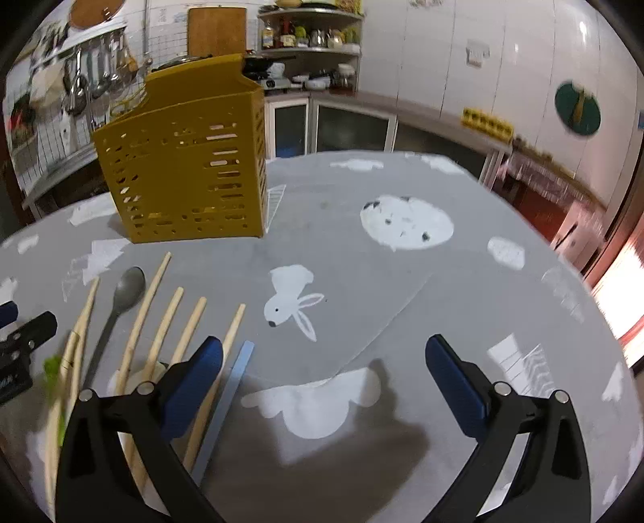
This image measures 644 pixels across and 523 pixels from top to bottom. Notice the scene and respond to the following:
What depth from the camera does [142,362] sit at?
124 millimetres

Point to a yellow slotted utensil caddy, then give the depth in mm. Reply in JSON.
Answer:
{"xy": [185, 161], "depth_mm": 162}

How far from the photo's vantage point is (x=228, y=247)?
20.9 centimetres

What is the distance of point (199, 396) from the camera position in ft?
0.25

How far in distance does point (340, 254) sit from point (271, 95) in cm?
123.9

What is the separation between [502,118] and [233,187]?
1.64 metres

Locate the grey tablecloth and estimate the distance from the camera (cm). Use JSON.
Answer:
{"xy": [362, 282], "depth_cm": 18.8}

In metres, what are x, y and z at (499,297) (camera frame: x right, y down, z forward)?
(0.160, 0.030, 0.182)

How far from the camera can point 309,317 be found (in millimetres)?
164

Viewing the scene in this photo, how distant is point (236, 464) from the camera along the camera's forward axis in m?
0.09

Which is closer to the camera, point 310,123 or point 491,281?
point 491,281

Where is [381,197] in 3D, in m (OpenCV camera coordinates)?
(0.069, -0.079, 0.281)

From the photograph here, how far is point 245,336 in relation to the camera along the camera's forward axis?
0.15 meters

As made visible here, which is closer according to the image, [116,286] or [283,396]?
[283,396]

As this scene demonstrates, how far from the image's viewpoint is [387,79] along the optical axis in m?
1.34

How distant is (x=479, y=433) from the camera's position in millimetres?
53

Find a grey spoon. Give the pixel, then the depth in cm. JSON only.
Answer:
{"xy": [121, 300], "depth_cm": 15.1}

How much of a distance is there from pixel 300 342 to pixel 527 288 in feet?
0.76

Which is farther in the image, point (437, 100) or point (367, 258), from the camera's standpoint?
point (437, 100)

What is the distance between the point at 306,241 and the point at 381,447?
0.17 m
